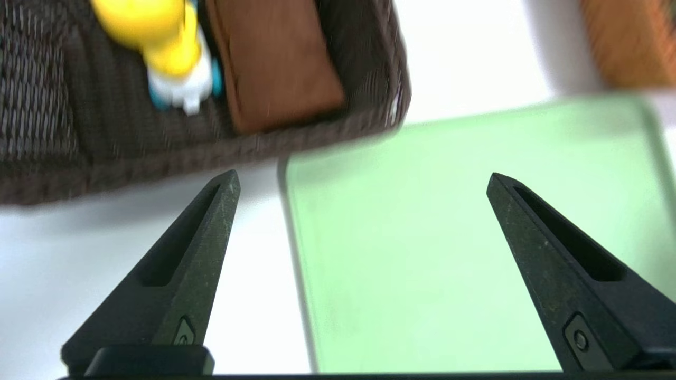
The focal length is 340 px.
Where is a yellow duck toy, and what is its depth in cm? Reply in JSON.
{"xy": [151, 25], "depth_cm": 20.6}
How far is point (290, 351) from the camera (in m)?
0.30
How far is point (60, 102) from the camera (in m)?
0.28
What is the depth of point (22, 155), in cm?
23.5
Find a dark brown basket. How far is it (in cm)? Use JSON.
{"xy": [90, 141], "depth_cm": 29.0}
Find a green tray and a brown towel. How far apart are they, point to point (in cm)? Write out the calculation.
Green tray: pixel (419, 300), depth ≈ 31.1 cm
Brown towel: pixel (282, 82), depth ≈ 28.3 cm
Gap in the image plane ≈ 22.5 cm
Depth gap = 31.1 - 28.3 = 2.8 cm
Distance = √(gap in the image plane² + depth gap²) = √(22.5² + 2.8²) = 22.7 cm
